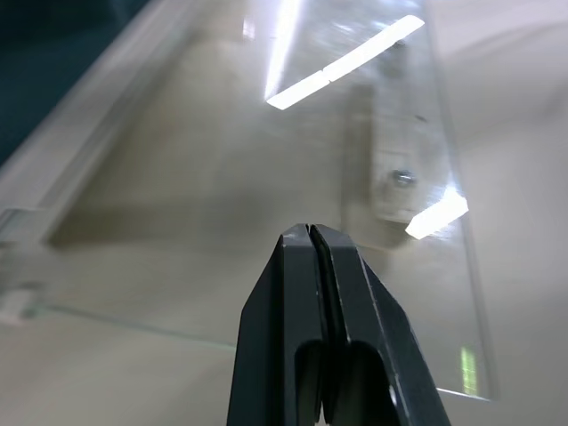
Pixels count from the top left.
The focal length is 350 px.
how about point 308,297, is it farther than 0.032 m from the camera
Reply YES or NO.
YES
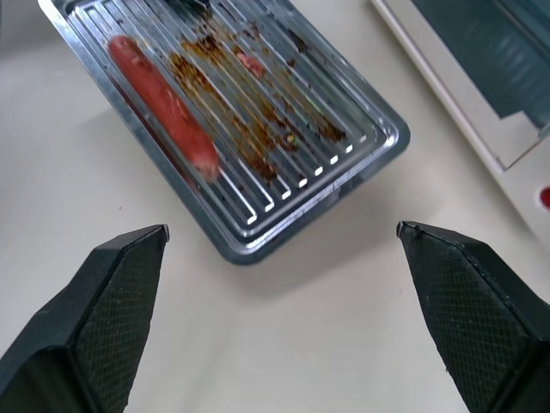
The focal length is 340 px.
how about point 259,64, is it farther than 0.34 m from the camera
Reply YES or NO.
NO
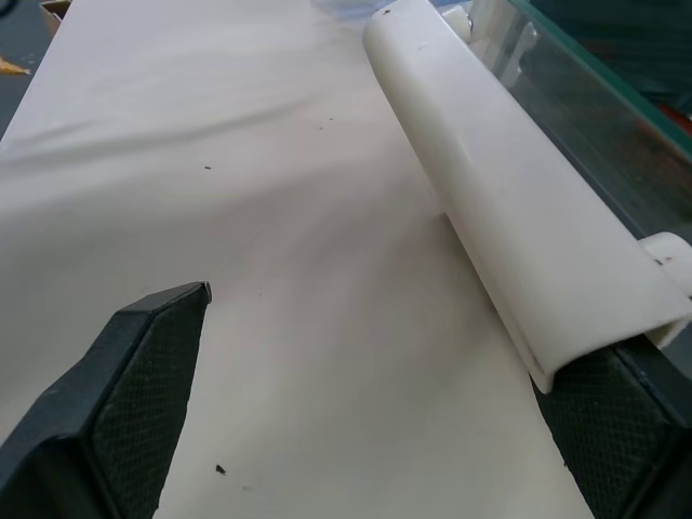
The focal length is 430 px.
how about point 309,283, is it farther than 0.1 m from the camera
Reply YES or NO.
YES
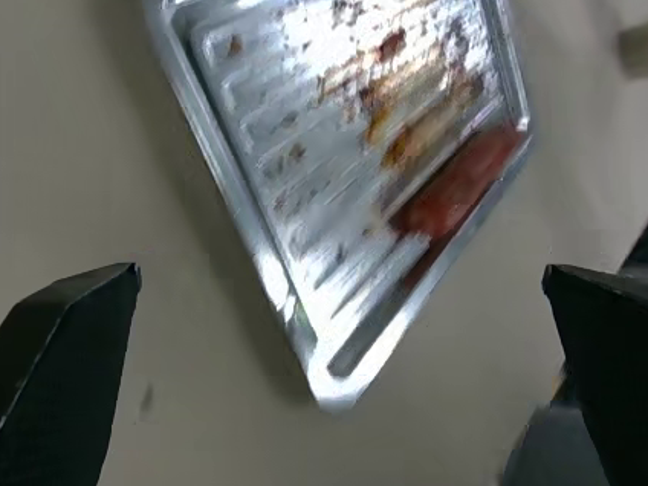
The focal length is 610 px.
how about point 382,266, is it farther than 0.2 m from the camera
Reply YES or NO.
YES
